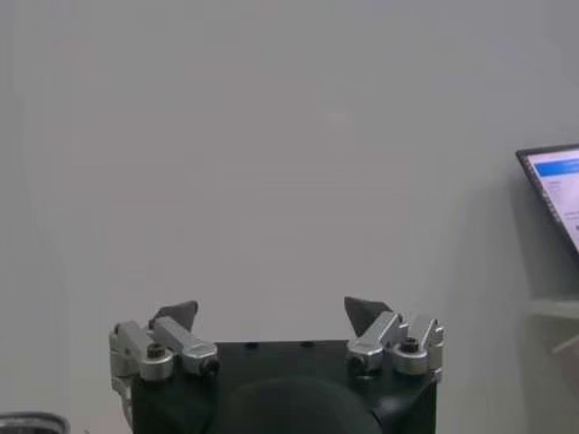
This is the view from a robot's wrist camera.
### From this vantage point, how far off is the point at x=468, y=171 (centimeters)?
69.5 cm

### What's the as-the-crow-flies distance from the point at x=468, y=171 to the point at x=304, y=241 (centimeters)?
31.3 cm

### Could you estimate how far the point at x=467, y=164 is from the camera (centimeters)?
69.7 cm

